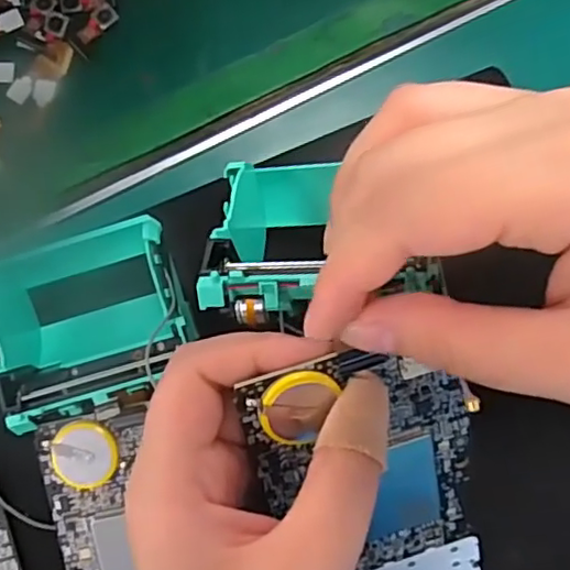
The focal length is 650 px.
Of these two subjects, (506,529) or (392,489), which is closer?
(392,489)

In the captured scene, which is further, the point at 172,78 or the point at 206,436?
the point at 172,78

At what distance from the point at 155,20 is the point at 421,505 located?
20.9 cm

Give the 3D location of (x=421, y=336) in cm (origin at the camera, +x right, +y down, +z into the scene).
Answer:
(3.2, 1.2, 15.4)

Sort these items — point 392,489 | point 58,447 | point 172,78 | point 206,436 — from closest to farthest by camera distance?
point 206,436, point 392,489, point 58,447, point 172,78

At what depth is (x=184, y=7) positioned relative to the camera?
261 millimetres

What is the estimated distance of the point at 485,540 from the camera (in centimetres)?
25.7

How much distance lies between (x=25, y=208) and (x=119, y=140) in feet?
0.151

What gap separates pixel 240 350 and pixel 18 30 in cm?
16.9

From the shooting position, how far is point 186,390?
17.4cm

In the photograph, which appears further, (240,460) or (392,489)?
(392,489)

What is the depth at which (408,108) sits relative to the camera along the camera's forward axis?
0.167 m

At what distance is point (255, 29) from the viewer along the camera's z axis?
262 mm

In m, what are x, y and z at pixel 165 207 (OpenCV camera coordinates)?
(-0.051, -0.033, 0.274)

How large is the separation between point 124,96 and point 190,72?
0.028 meters

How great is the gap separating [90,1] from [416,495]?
22.2 cm

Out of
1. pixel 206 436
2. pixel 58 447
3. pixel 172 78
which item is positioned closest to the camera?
pixel 206 436

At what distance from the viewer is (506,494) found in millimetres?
261

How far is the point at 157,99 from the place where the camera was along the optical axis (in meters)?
0.256

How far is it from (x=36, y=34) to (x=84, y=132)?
0.044 m

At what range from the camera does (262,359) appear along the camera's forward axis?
18.0 centimetres

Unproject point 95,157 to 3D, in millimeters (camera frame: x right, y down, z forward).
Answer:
(-76, -51, 254)

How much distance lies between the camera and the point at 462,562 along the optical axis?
0.241 meters
